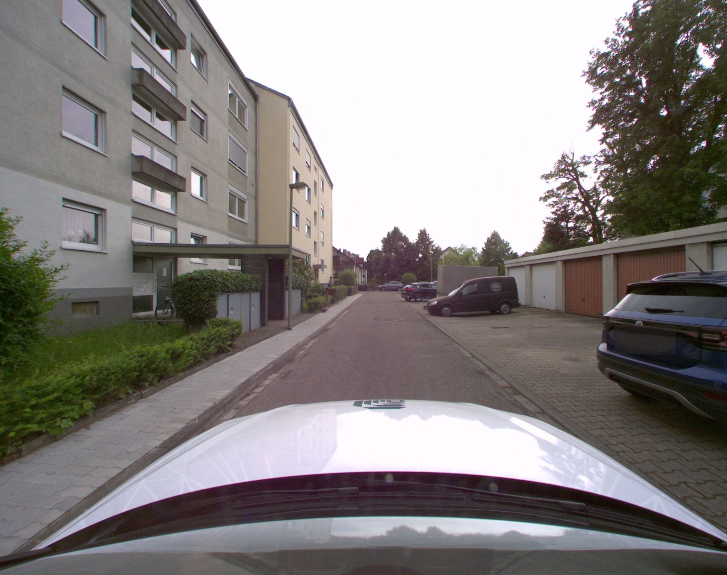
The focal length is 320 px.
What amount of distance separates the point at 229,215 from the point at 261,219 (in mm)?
3519

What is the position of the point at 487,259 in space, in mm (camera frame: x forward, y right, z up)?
(53573, 21409, 4782)

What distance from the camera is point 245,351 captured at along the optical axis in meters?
6.68

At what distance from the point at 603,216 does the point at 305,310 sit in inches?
1042

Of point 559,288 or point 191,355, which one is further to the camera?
point 559,288

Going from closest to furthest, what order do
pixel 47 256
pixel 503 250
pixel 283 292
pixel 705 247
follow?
pixel 47 256 < pixel 705 247 < pixel 283 292 < pixel 503 250

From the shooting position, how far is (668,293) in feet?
10.7

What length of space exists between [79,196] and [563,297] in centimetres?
1698

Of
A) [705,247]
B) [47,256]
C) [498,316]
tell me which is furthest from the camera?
[498,316]

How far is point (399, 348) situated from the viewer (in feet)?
23.2

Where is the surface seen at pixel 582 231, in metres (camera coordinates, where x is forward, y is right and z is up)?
(23.40, 16.78, 4.21)

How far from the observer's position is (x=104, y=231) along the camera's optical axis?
9327 millimetres

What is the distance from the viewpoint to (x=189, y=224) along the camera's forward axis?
43.5 feet

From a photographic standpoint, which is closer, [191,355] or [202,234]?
[191,355]

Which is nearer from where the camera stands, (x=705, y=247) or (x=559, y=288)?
(x=705, y=247)

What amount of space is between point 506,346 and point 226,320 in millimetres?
6212

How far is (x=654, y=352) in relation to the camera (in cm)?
308

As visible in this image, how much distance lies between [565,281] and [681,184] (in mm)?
14223

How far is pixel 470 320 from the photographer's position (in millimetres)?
12417

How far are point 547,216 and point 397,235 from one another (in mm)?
32541

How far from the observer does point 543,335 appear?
8271 mm

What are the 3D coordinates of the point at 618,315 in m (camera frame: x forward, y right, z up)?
(3.61, 3.00, -0.33)

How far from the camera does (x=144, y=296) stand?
36.0 feet
